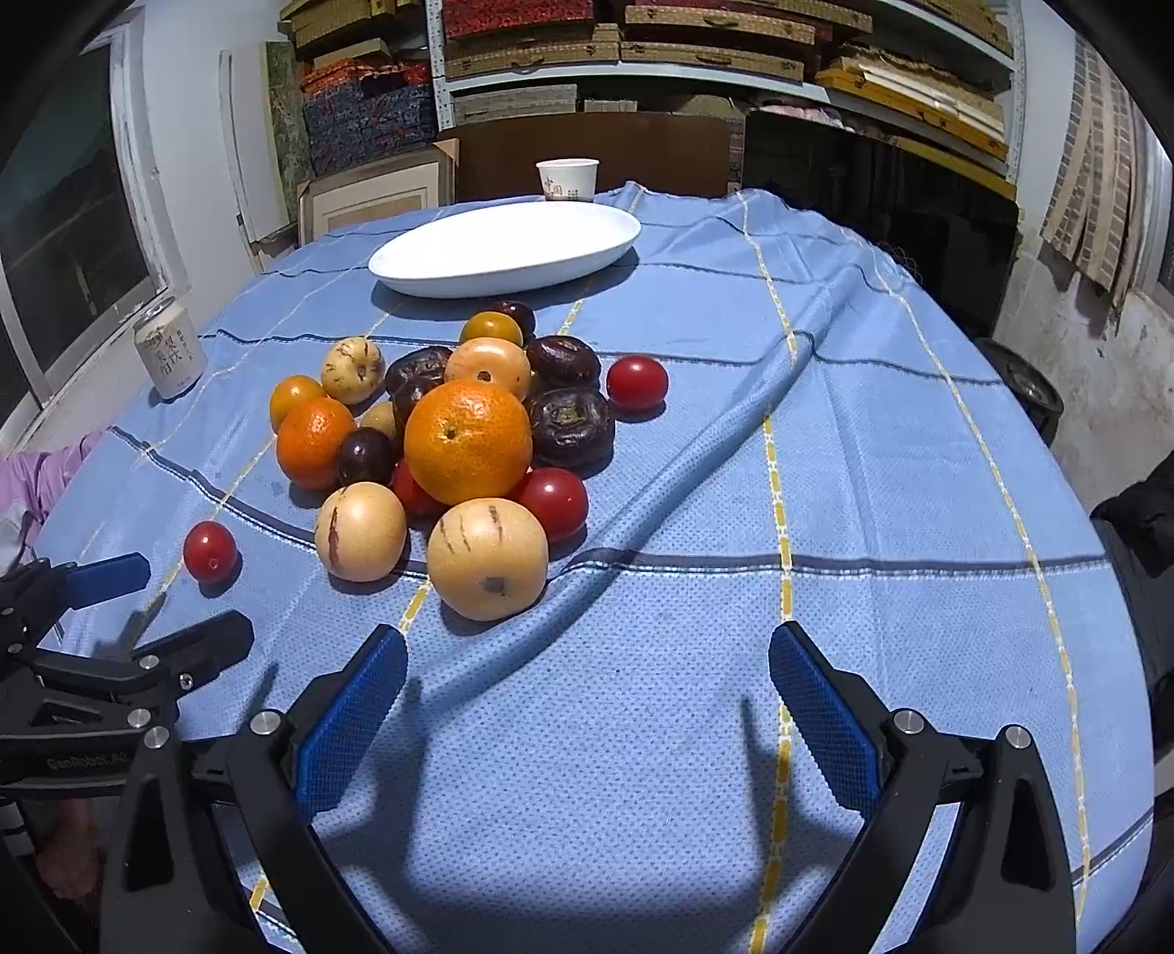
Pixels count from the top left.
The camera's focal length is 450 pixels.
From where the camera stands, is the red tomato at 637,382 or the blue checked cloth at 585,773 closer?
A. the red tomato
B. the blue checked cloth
B

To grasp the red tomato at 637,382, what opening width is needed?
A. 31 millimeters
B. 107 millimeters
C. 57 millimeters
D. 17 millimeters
A

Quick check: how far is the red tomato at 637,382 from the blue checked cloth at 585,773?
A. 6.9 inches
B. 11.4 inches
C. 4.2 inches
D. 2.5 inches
A

